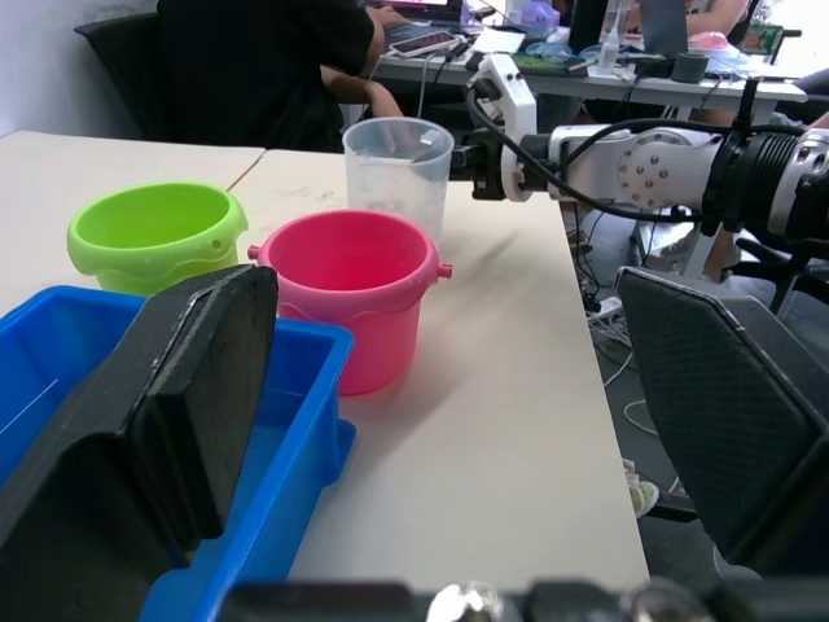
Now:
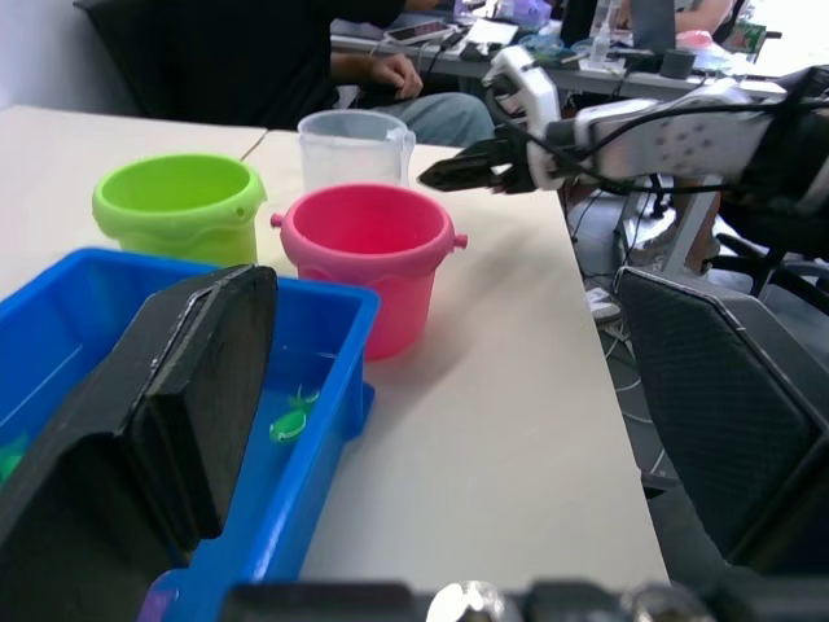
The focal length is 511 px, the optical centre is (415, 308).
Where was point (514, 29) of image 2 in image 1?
[522, 37]
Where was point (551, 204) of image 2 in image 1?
[553, 216]
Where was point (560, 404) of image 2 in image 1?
[555, 443]
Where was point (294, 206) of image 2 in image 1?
[271, 238]
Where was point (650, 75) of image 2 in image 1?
[662, 80]
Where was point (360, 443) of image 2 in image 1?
[338, 487]
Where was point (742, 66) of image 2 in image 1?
[759, 68]
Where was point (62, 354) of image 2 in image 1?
[30, 397]
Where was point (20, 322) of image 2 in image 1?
out of view
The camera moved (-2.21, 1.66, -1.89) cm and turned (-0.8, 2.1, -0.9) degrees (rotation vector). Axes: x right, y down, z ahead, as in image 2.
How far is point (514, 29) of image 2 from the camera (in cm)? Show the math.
In image 1: (522, 37)
Lens distortion: small
Corrected for the turn = (522, 37) rotated by (0.8, -2.1, 0.9) degrees = (508, 31)
Disparity in x = 508 - 514 = -6 px, too small to triangulate
Estimated depth: about 134.7 cm
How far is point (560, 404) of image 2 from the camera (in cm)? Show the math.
In image 1: (555, 443)
Lens distortion: small
Corrected for the turn = (555, 443) rotated by (0.8, -2.1, 0.9) degrees = (533, 436)
Disparity in y = 436 - 404 = 32 px
Pixels from centre = 436 - 308 = 128 px
Depth = (focal length * move down - pixels from centre * move ahead) / disparity = (511 * 1.66 - 128 * (-1.89)) / 32 = (848.26 - (-241.92)) / 32 = 1090.18 / 32 = 34.1 cm
